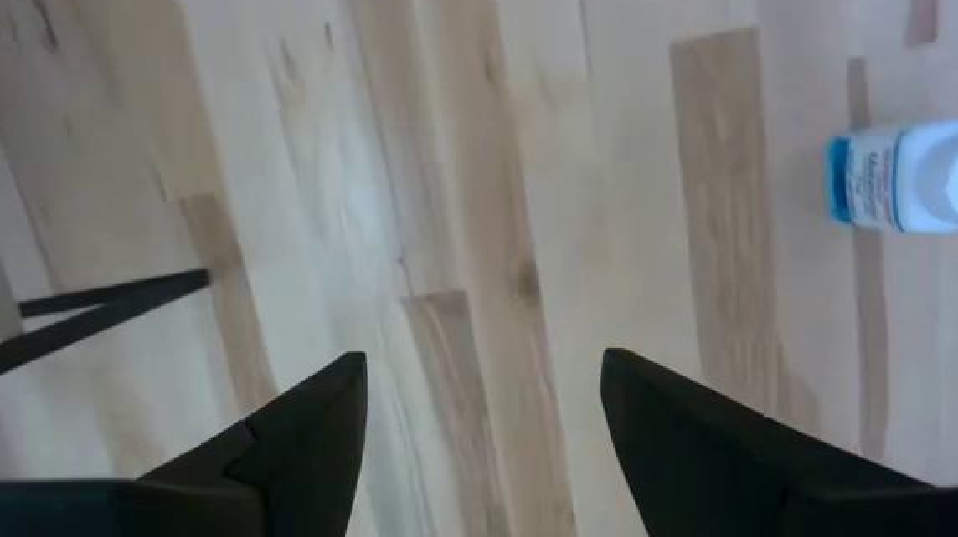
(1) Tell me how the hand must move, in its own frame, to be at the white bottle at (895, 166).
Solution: right 20.1 centimetres, then up 2.1 centimetres, then forward 15.4 centimetres
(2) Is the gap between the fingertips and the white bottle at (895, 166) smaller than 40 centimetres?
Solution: yes
